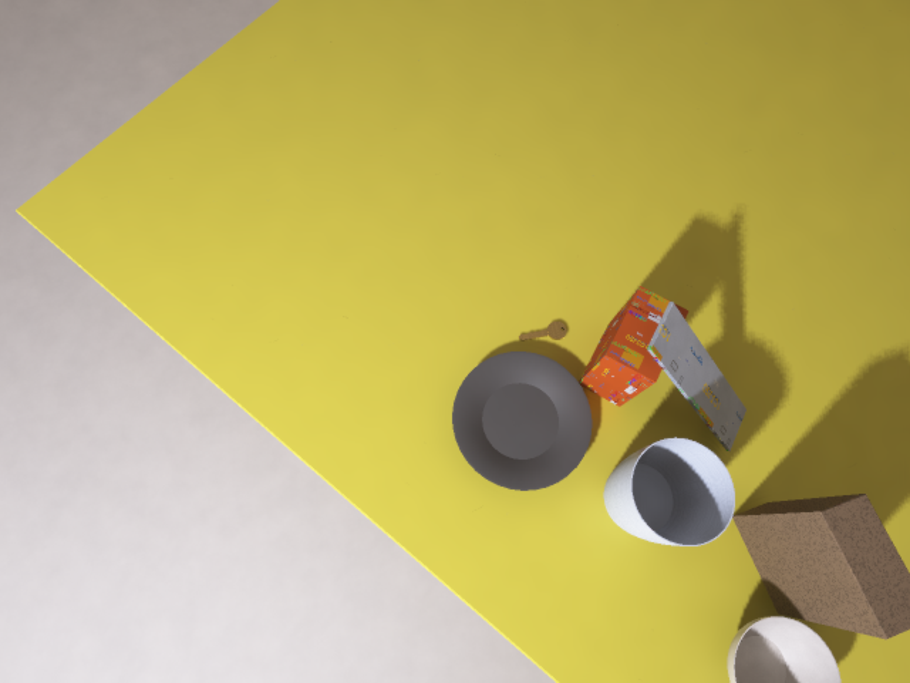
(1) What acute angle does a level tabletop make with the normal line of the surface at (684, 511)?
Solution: about 8 deg
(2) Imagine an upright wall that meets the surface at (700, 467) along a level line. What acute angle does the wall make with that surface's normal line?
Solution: about 88 deg
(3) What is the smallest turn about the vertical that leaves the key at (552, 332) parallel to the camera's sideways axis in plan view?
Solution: about 3 deg
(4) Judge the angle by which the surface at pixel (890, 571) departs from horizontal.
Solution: about 0 deg
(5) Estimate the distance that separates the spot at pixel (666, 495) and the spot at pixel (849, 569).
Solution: about 0.170 m
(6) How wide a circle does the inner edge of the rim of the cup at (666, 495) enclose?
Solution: about 0.087 m
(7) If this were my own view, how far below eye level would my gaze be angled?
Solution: about 71 deg
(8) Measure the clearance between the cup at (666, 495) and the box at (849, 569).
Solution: about 0.052 m
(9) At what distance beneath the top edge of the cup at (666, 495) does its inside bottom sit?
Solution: about 0.107 m
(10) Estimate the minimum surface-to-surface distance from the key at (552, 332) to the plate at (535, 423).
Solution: about 0.022 m
